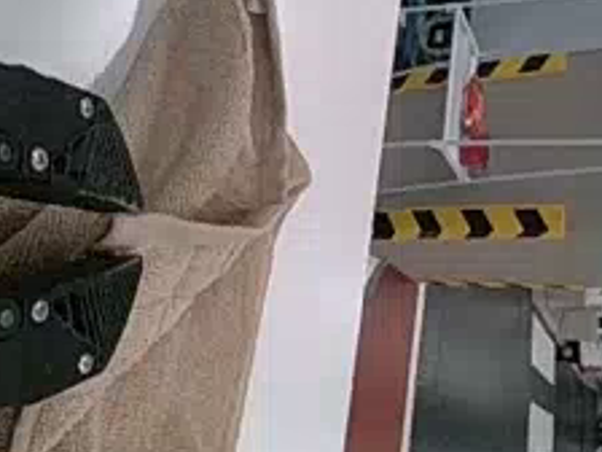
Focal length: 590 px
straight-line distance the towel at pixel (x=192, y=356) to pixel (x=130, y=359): 0.05 metres
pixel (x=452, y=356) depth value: 3.62 metres
